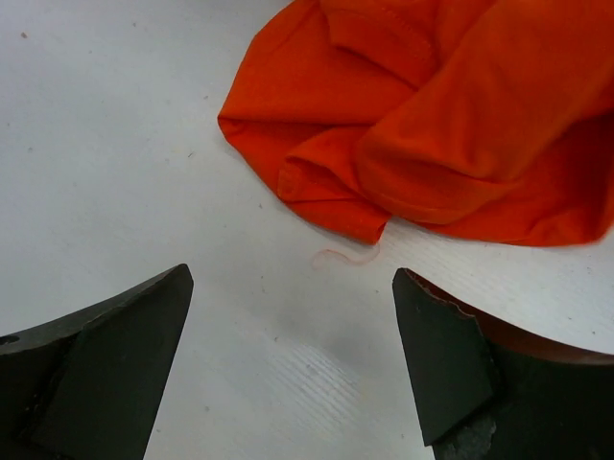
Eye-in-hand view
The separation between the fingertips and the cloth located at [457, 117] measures 4.7 inches.
